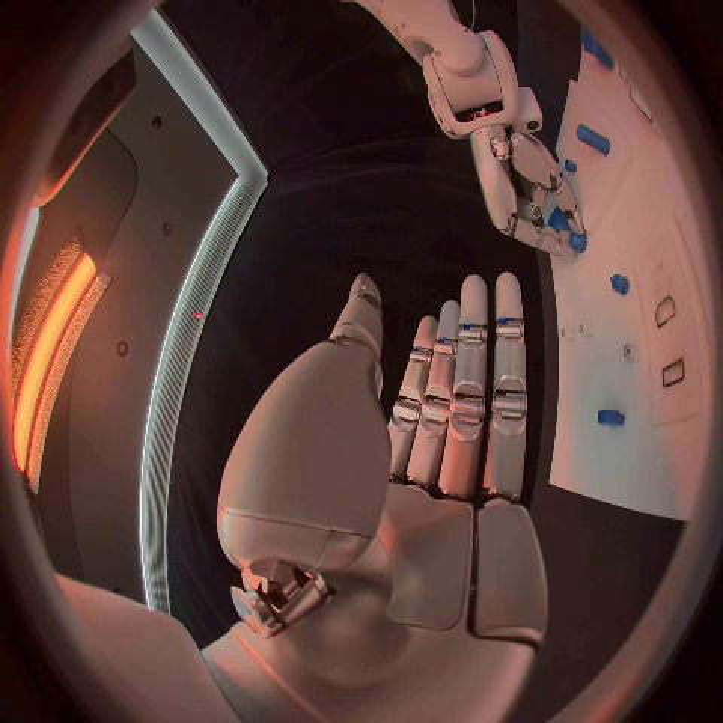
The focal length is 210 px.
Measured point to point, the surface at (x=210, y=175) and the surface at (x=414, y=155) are 1410 mm apart.
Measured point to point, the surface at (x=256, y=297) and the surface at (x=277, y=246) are 266 mm apart.
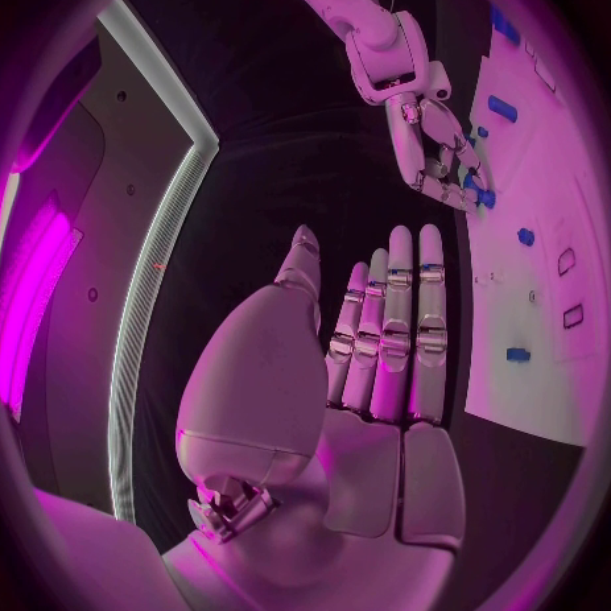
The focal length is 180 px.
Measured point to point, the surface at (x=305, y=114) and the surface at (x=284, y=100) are 212 mm apart.
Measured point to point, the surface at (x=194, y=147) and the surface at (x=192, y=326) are 1319 mm apart.
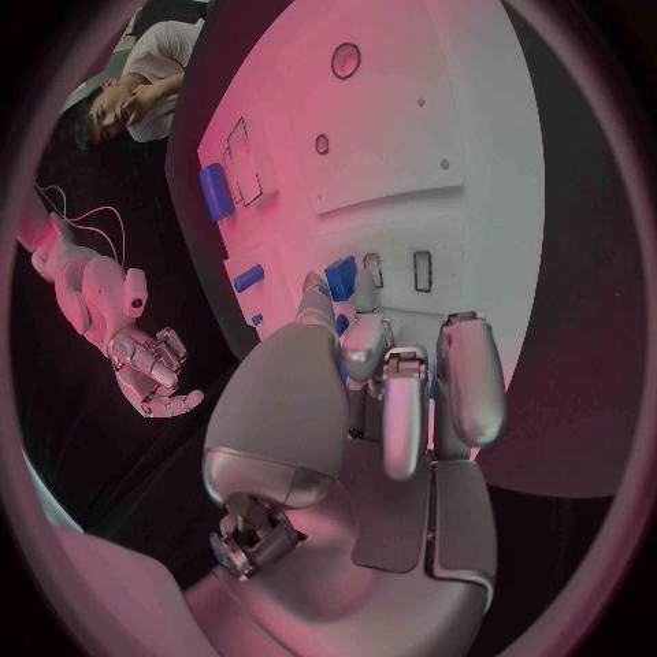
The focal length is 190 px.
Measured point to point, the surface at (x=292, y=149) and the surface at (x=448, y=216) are 122 mm apart.
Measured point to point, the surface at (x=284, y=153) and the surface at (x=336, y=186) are 59 mm apart.
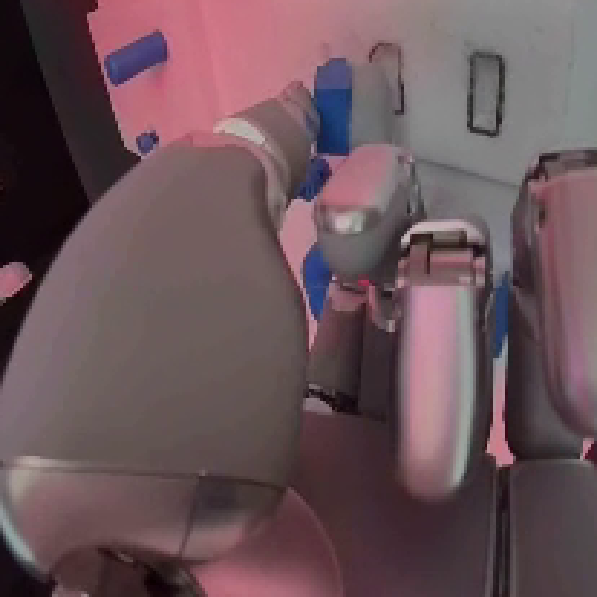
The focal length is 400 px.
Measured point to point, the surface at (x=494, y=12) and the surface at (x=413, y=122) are 45 mm apart.
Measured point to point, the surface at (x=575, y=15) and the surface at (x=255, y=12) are 127 mm apart.
